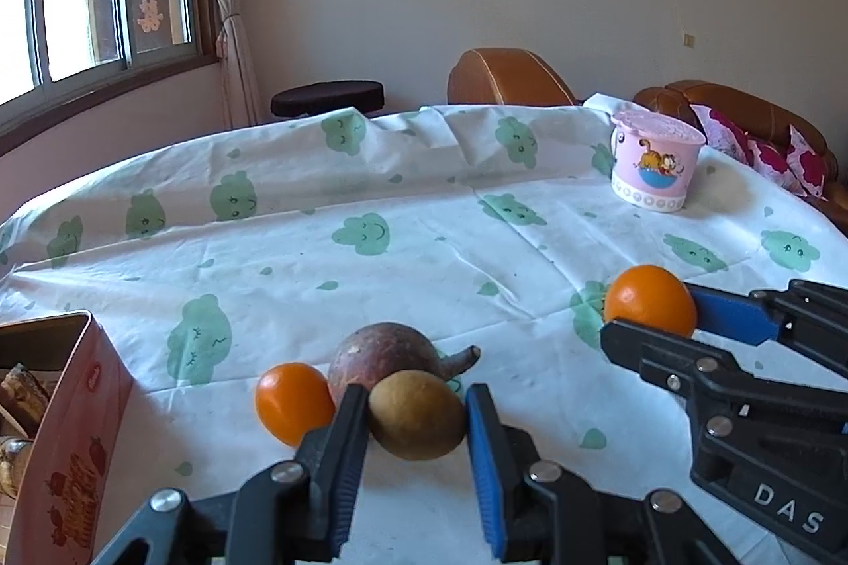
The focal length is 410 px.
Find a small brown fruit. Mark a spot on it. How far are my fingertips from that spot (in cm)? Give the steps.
Where the fingertips would meet: at (415, 399), depth ≈ 13.1 cm
Small brown fruit: at (418, 419), depth ≈ 10.5 cm
Forward = object depth − fingertip depth = 10.5 − 13.1 = -2.6 cm
Right of the fingertips ≈ 0.1 cm
Down from the fingertips ≈ -0.1 cm
Total distance = √(forward² + right² + down²) = √((-2.6)² + 0.1² + (-0.1)²) = 2.6 cm
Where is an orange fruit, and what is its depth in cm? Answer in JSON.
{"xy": [650, 296], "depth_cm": 12.9}
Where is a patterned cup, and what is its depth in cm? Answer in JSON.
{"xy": [653, 147], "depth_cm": 31.2}
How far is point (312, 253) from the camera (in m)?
0.28
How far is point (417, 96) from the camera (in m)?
2.25
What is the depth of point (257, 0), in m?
1.82
